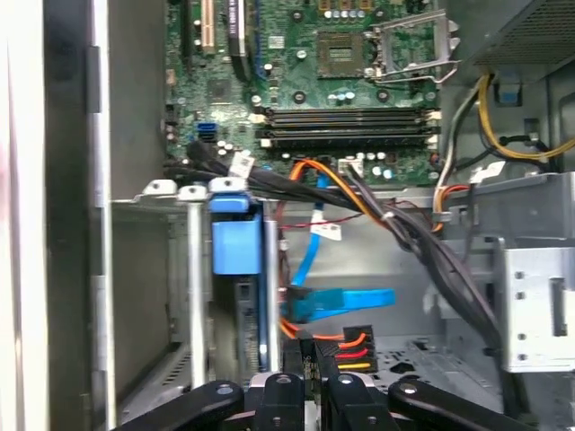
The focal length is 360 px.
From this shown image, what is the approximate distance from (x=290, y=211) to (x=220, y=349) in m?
0.174

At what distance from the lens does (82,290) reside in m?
0.160

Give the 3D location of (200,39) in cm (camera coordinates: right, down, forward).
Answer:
(-7.6, -16.0, 31.7)

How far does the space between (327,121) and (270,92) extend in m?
0.059

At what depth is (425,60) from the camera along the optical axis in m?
0.316

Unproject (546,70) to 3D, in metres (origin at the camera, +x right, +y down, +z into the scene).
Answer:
(0.228, -0.130, 0.307)

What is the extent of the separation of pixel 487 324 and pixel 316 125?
0.199 metres

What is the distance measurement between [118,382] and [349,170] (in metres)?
0.217

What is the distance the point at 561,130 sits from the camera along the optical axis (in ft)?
1.056

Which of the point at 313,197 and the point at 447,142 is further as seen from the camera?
the point at 447,142

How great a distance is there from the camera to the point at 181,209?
10.53 inches

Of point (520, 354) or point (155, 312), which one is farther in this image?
point (155, 312)

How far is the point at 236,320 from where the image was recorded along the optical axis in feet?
0.596

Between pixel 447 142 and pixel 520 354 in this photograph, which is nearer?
pixel 520 354

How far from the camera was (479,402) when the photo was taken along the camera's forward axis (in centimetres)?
21.8

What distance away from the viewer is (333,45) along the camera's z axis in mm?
321

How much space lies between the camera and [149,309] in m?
0.275

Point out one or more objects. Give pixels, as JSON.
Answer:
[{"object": "blue flat wire", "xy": [350, 301]}, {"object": "disk wire", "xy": [346, 339]}]
